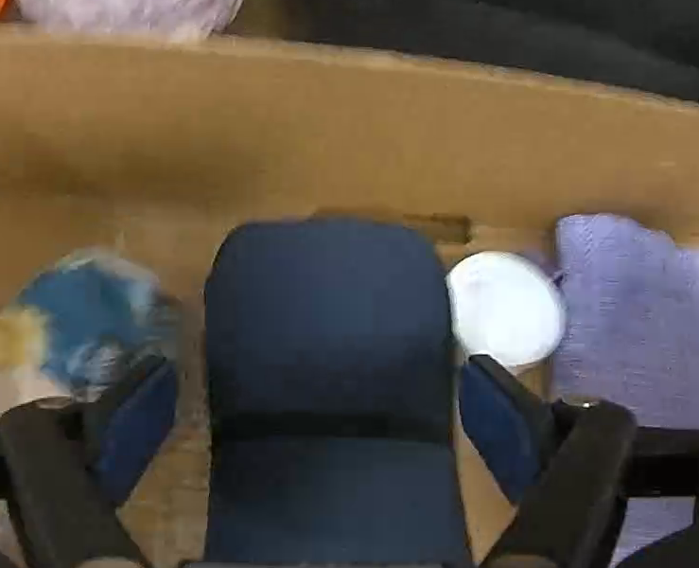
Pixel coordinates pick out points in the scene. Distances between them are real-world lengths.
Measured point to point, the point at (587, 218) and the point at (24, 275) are 19 cm apart.
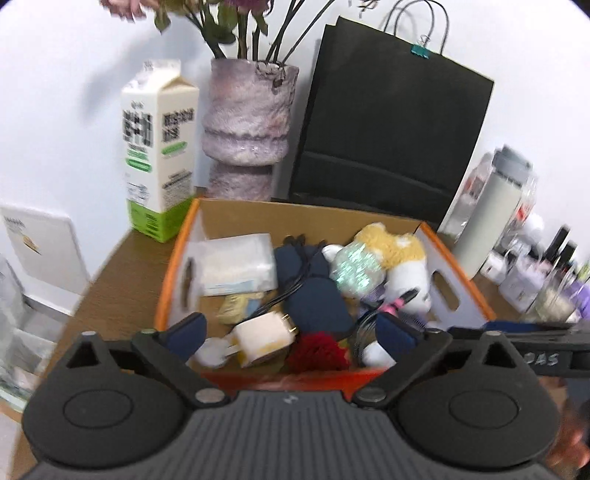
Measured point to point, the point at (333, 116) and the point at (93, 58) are 49 cm apart.
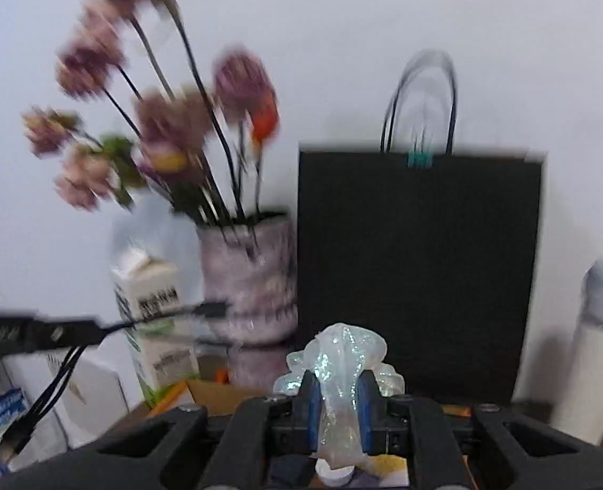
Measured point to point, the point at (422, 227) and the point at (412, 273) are 5 cm apart.
